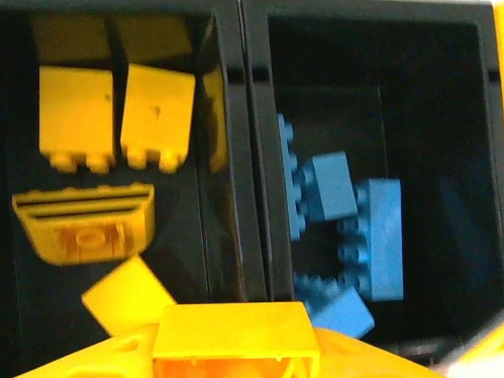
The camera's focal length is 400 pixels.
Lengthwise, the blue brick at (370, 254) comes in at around 0.064m.
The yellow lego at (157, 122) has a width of 0.031m.
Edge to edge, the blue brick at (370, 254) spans 0.032m.
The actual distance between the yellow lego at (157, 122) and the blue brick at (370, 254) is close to 0.128m.
